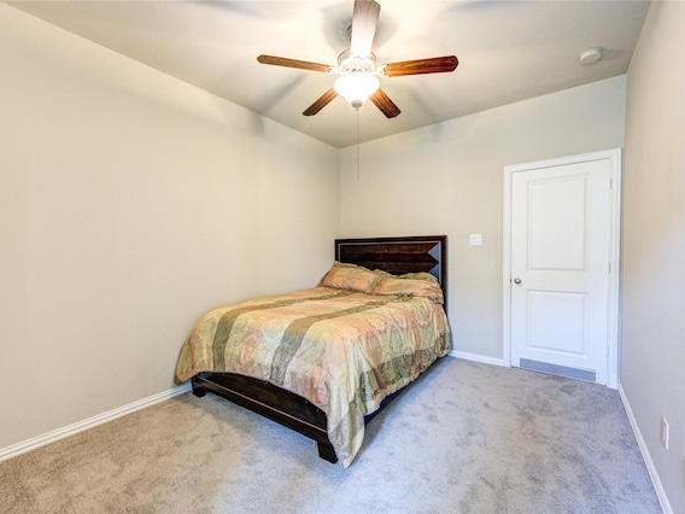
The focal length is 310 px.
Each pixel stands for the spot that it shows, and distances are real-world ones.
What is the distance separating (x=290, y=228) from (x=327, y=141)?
1311 millimetres

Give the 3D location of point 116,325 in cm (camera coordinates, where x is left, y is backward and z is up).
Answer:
(162, -226, -49)

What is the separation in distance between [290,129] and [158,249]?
1993 millimetres

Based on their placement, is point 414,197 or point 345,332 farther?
point 414,197

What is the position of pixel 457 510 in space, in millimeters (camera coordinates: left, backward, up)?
(-513, -1402, -1130)

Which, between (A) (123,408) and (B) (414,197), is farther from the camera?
(B) (414,197)

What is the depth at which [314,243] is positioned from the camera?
395cm

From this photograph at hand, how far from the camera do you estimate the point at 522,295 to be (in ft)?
9.96

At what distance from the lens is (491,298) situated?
3.21 meters

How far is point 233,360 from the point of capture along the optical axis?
2.25m

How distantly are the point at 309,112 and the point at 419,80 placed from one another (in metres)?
0.98

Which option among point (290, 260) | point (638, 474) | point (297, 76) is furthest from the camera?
point (290, 260)

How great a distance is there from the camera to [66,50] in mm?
2027

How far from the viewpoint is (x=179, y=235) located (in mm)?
2607

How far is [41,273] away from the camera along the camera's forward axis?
1.93 m

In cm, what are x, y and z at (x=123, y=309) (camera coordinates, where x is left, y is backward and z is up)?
(160, -229, -38)

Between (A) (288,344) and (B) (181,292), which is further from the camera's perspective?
(B) (181,292)

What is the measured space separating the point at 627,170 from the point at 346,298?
2503 mm

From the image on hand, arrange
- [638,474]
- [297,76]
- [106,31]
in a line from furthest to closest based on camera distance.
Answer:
[297,76], [106,31], [638,474]

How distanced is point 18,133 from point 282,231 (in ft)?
7.01

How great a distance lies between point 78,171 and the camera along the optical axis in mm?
2076

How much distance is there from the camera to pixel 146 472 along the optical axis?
1675 mm

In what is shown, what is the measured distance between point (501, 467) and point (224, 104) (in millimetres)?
3443
